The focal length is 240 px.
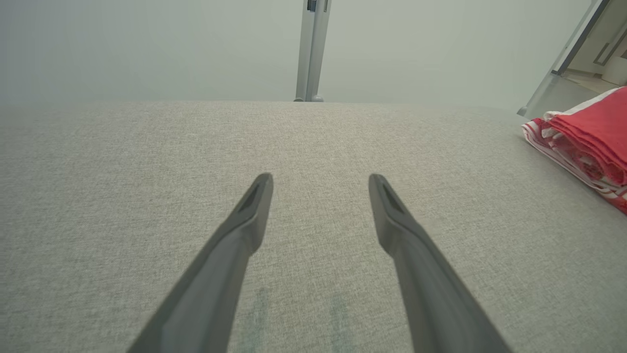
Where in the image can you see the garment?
[586, 140]

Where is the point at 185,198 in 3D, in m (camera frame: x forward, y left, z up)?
(0.194, 0.104, -0.024)

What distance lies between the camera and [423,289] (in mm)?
59

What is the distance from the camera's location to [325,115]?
0.355 metres

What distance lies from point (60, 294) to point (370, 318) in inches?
7.28

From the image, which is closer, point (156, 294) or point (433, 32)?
point (156, 294)

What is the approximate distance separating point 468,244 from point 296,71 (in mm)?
607

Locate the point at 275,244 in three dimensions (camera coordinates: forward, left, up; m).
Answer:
(0.174, 0.028, -0.055)

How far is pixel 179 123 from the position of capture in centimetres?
28.5

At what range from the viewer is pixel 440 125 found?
0.381 metres

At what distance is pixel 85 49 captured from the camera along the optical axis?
19.58 inches

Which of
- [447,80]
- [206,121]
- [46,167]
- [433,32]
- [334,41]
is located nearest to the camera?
[46,167]

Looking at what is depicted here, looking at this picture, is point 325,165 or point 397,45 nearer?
point 325,165

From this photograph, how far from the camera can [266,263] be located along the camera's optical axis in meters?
0.163

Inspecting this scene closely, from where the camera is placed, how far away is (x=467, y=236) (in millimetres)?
206

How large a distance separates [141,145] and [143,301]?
165 mm

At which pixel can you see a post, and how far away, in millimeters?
(311, 49), 651 millimeters

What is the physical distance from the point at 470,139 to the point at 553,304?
0.790ft

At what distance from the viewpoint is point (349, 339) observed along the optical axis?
137 millimetres
